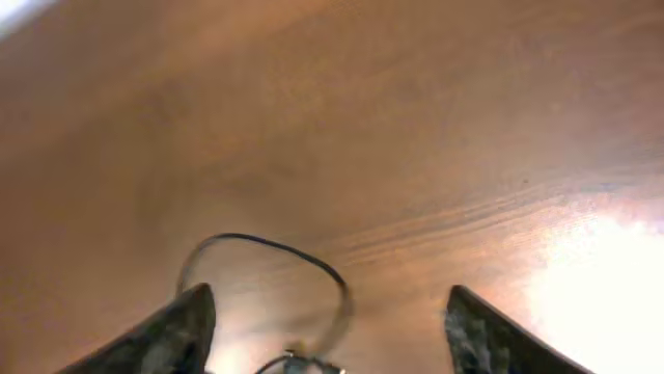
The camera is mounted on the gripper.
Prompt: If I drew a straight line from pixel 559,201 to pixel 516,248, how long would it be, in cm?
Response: 6.2 centimetres

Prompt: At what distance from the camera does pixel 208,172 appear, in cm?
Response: 39.9 centimetres

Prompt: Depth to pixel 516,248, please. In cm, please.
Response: 34.3 centimetres

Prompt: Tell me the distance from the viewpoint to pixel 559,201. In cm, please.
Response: 32.8 centimetres

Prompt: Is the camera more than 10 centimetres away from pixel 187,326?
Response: no

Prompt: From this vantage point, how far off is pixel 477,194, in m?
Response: 0.342 metres

